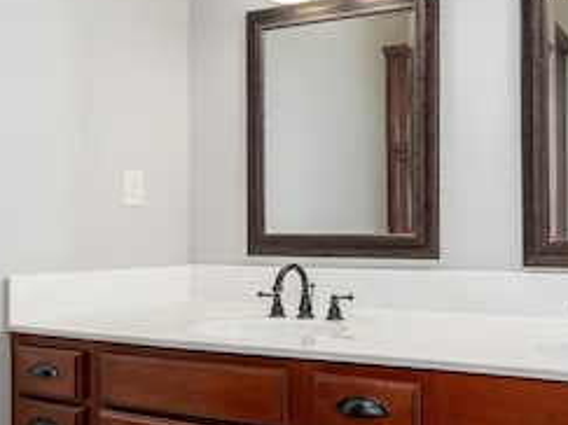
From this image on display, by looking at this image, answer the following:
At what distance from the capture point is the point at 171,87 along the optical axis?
2377mm

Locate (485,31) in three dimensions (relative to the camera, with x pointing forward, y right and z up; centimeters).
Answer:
(173, 58, 52)

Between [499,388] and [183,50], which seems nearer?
[499,388]

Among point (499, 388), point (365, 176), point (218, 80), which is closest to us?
point (499, 388)

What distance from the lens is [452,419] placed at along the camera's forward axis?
1.20 m

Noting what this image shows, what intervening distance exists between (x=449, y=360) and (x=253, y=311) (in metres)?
0.98

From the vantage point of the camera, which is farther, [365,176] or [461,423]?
[365,176]

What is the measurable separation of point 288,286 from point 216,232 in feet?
1.23

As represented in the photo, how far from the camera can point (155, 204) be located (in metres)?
2.31

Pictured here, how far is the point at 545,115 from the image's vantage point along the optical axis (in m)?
1.60

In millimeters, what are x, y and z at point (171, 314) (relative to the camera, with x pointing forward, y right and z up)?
(2084, -315, -320)

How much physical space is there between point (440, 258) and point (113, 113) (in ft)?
3.76

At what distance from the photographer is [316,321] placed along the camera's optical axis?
1.94m

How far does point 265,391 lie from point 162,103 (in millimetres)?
1232

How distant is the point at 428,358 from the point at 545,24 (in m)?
0.99

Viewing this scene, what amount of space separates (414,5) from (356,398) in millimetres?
1171

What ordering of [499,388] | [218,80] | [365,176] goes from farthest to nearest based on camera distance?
[218,80], [365,176], [499,388]

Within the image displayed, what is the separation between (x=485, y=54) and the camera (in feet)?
5.66

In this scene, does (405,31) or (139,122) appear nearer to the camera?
(405,31)

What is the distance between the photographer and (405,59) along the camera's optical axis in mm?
1876

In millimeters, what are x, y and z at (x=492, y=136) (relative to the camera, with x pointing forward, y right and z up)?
(1707, 599, 219)

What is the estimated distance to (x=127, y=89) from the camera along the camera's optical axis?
2.25 meters

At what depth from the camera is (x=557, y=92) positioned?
62.7 inches
